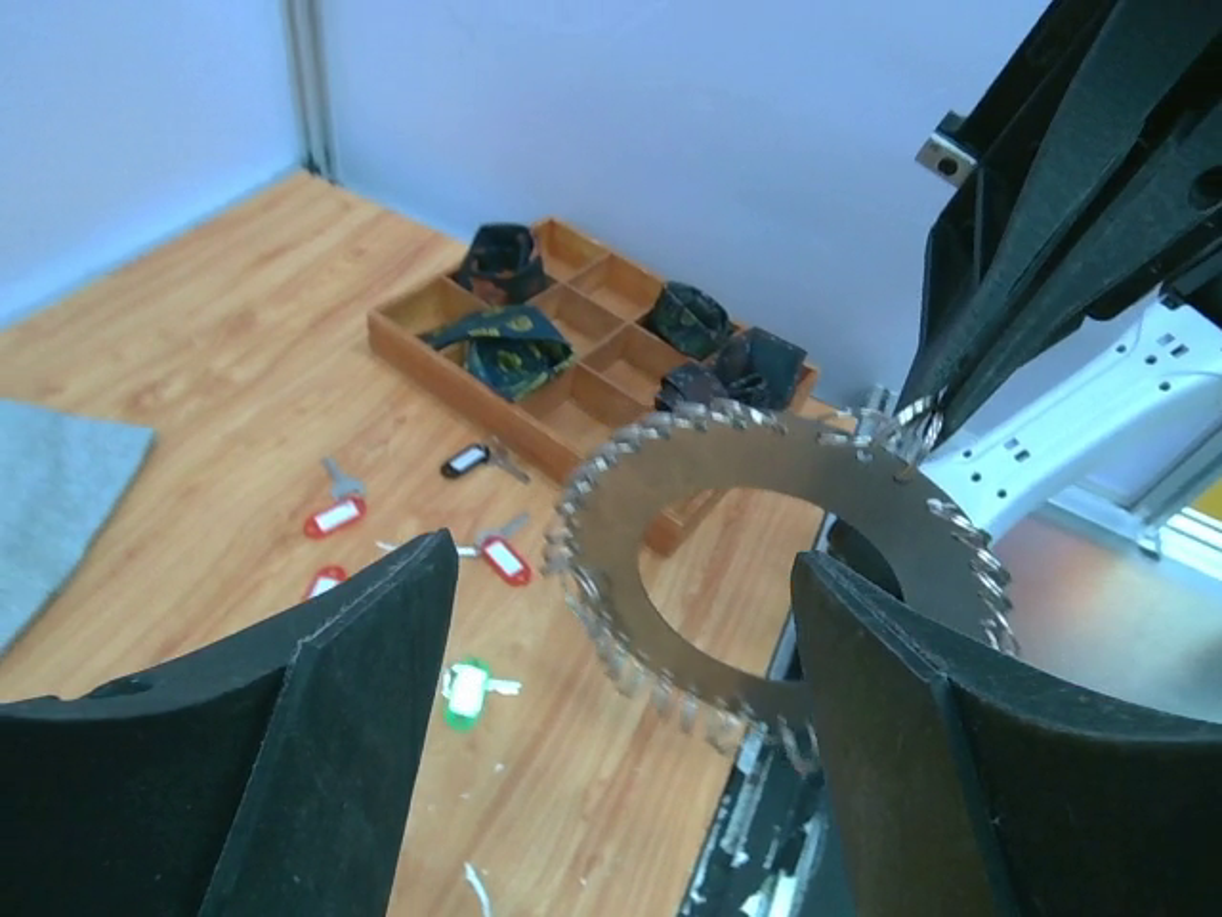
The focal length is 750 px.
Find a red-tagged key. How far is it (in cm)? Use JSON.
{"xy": [340, 514], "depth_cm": 57.6}
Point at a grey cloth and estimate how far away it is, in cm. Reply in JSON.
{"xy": [69, 467], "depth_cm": 54.8}
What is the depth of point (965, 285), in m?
0.207
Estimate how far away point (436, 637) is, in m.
0.138
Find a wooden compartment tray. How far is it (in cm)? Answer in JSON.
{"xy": [600, 295], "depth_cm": 80.5}
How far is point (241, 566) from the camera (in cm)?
53.6
